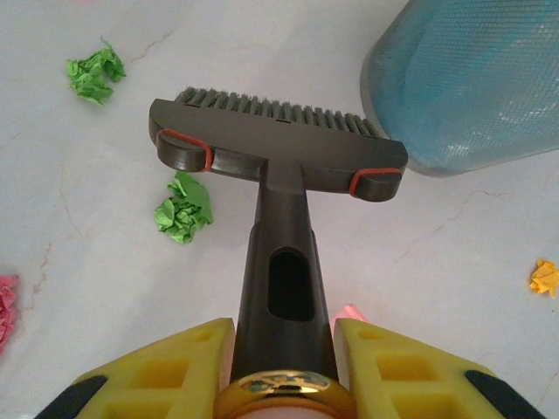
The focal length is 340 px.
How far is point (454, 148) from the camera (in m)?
0.36
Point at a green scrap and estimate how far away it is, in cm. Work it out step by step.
Position in the image: (185, 213)
Edges: (170, 235), (202, 185)
Span in the image = √((202 − 170)² + (235 − 185)²) = 59 px
Actual span ≈ 5.6 cm
Depth = focal length × actual span / span in the image = 340 × 5.6 / 59 = 32.3 cm
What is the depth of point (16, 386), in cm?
27.6
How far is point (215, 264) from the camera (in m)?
0.34
